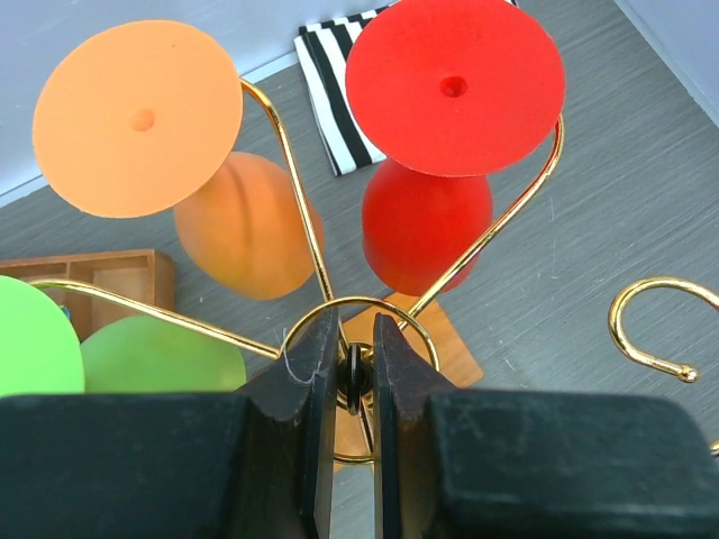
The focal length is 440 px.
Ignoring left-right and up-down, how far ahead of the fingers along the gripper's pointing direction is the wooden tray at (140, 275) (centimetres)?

~21.7 centimetres.

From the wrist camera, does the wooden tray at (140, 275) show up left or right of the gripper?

Left.

